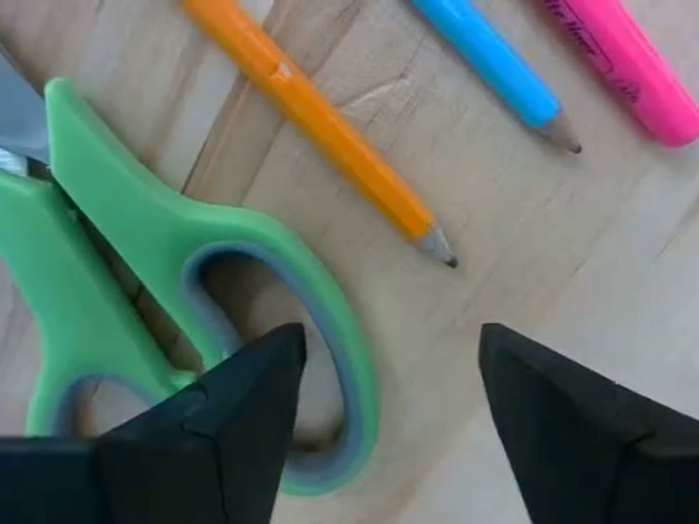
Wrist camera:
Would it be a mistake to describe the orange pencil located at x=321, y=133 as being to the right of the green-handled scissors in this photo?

no

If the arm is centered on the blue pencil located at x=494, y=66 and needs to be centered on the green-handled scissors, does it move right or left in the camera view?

left

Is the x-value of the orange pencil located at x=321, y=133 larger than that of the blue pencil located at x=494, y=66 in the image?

no

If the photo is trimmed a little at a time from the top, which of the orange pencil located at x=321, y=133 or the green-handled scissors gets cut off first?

the orange pencil

